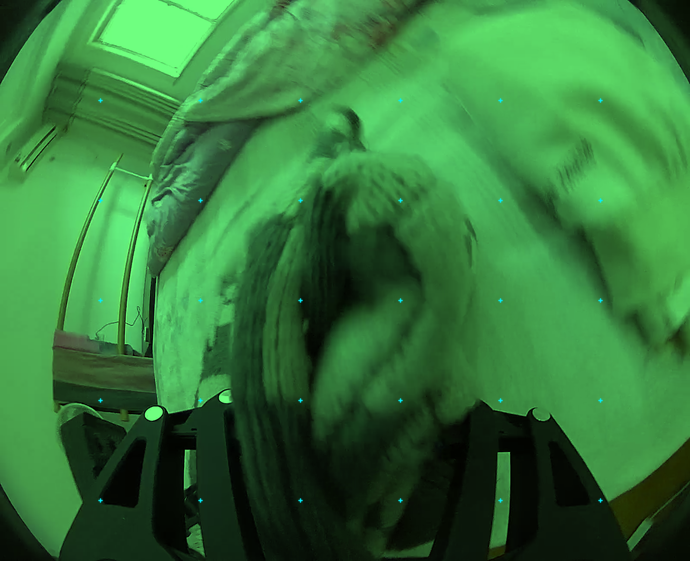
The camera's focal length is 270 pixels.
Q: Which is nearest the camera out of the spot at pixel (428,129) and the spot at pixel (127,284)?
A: The spot at pixel (428,129)
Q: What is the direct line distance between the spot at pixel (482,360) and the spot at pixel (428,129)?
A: Around 267 mm
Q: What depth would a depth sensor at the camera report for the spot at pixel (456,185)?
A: Around 243 mm
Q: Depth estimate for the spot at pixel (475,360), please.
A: Around 199 mm
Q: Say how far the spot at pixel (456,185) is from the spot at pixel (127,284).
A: Around 1910 mm
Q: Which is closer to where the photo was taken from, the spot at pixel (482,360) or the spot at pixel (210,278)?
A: The spot at pixel (482,360)
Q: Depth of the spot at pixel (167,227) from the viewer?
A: Around 758 mm
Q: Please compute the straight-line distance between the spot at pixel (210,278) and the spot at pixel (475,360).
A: Around 557 mm
